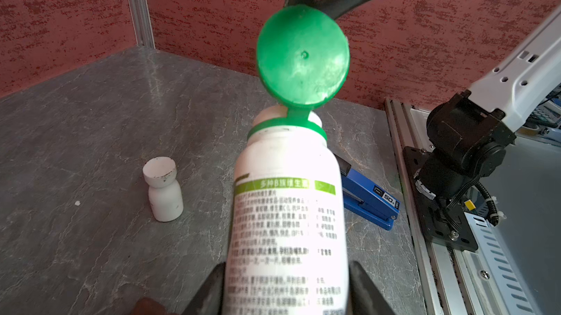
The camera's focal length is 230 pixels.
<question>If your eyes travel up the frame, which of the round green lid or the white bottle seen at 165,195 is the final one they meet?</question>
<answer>The round green lid</answer>
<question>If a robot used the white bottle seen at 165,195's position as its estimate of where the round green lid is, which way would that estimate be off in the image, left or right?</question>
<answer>Left</answer>
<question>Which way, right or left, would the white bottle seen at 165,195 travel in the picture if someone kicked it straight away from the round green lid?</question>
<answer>Left</answer>
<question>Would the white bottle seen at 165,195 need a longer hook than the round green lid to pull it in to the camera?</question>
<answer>Yes</answer>
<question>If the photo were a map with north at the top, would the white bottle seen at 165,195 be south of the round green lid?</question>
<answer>Yes</answer>
